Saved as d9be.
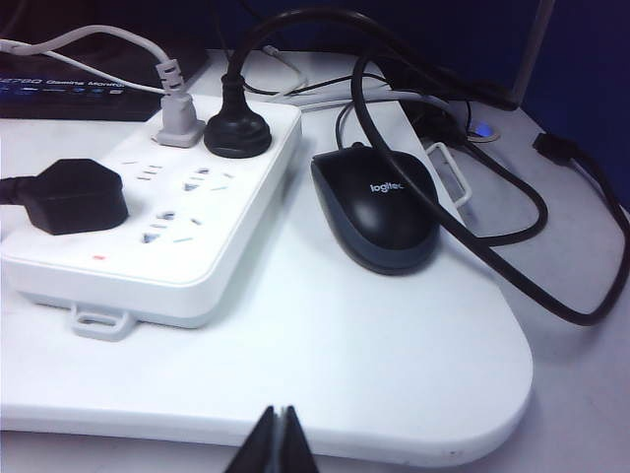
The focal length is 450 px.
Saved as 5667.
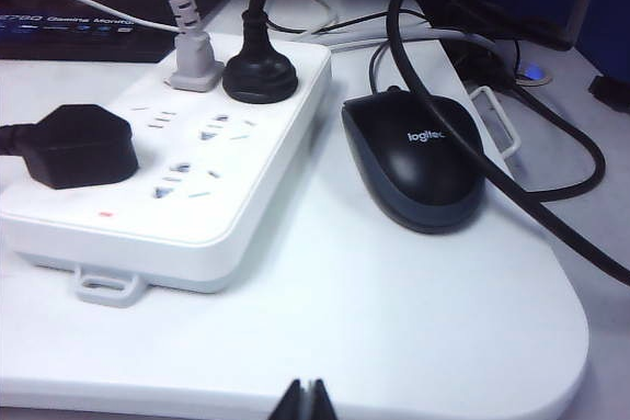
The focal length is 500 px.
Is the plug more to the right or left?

left

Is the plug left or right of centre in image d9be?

left

